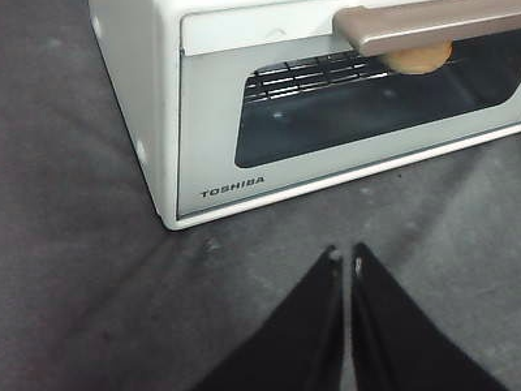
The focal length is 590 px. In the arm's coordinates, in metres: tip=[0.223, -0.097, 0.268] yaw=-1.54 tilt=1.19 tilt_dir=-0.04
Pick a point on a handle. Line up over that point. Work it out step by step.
Handle: at (400, 28)
Going straight down, the gripper lands: below the picture
Gap right in the picture: about 0.034 m
Gap up in the picture: about 0.163 m
Picture right, in the arm's axes = (cos(yaw), sin(yaw)) = (cos(-1.54), sin(-1.54)) = (0.031, -1.000)
Picture up, in the arm's axes = (-sin(yaw), cos(yaw)) = (1.000, 0.031)
Move = gap right * picture right + gap up * picture up = 0.034 * (0.031, -1.000) + 0.163 * (1.000, 0.031) = (0.164, -0.029) m
Target = tip + move = (0.223, -0.097) + (0.164, -0.029) = (0.387, -0.126) m
Distance to move = sqrt(0.164^2 + (-0.029)^2) = 0.167 m
Lined up before moving (within 0.02 m)? 0.167 >= 0.02, so no
